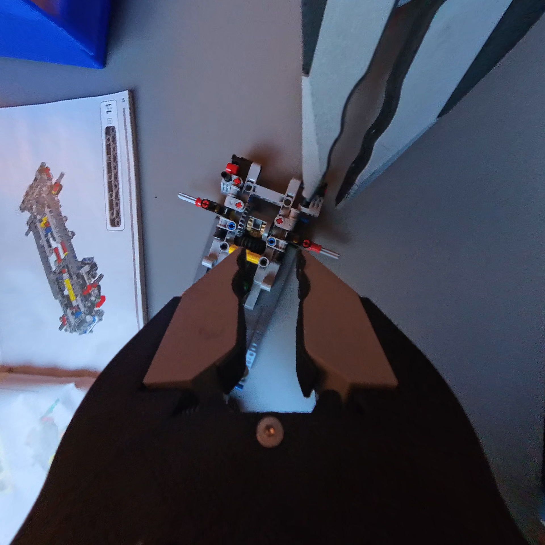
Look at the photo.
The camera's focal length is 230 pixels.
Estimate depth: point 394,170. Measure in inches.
around 6.9 in
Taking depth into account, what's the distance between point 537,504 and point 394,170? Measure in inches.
around 11.2 in
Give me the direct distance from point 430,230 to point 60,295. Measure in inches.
around 13.1 in
